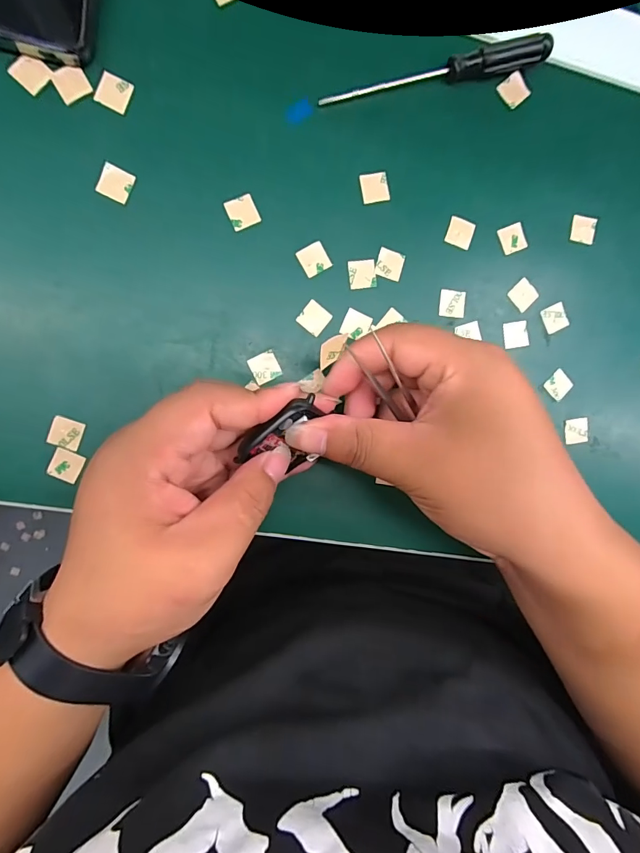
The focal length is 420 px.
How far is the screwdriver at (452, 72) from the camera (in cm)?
22.9
